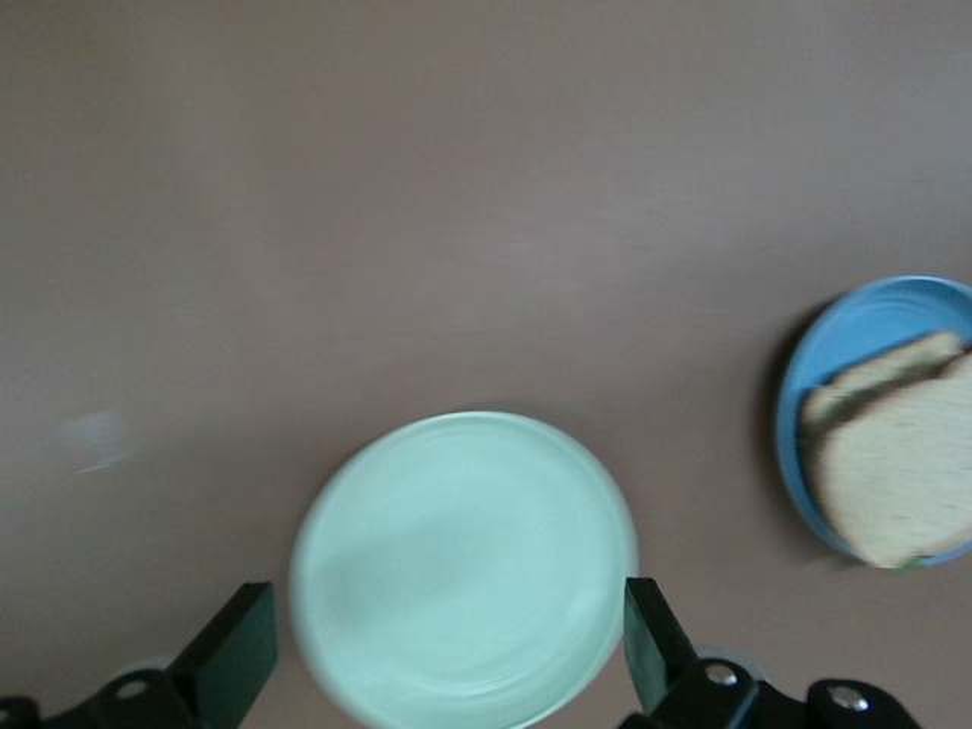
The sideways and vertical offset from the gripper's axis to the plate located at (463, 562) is 0.7 cm to the left and 7.5 cm down.
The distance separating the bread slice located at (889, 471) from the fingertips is 37.4 cm.
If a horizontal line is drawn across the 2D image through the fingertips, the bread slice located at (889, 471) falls above it.
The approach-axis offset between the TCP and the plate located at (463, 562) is 19.6 cm.
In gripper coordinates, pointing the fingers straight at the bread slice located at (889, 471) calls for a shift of 28.6 cm to the right and 2.8 cm down.
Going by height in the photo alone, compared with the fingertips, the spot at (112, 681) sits lower.
